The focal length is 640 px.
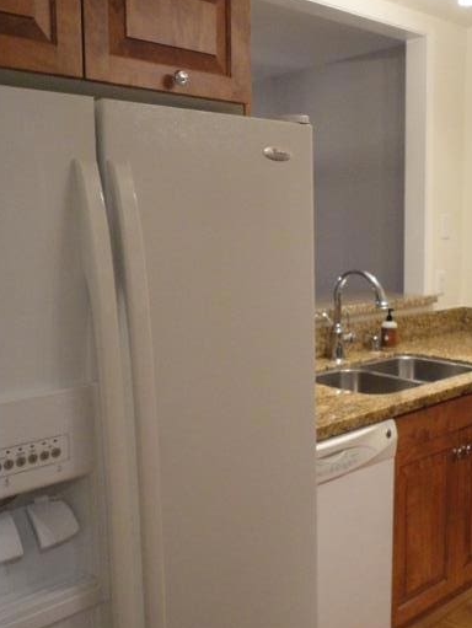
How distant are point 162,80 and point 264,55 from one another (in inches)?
106

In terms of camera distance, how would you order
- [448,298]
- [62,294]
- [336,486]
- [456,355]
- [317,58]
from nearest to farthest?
[62,294]
[336,486]
[456,355]
[448,298]
[317,58]

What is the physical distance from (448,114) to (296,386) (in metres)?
2.12

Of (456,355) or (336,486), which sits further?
(456,355)

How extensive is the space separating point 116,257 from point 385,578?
57.0 inches

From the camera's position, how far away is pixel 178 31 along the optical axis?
125cm

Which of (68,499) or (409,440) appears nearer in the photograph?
(68,499)

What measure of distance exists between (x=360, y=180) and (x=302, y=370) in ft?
8.41

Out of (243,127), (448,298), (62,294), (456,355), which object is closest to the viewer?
(62,294)

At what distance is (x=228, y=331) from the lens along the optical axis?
1208 mm

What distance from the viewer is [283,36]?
3.31 metres

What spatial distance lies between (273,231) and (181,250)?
236mm

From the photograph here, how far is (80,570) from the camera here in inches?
42.4

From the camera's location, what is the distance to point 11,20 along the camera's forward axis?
1.04 meters

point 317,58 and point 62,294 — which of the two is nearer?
point 62,294

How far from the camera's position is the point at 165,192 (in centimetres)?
109

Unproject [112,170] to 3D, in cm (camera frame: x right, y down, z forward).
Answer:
(-20, -23, 102)

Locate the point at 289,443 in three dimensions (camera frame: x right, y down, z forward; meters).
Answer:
(0.11, 0.27, 1.35)

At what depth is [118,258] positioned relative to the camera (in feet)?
3.35

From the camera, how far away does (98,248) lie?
98cm

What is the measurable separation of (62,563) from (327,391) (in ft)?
3.87

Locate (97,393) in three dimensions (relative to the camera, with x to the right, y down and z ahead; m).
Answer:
(-0.22, 0.13, 1.02)

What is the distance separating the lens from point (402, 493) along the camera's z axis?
2011mm
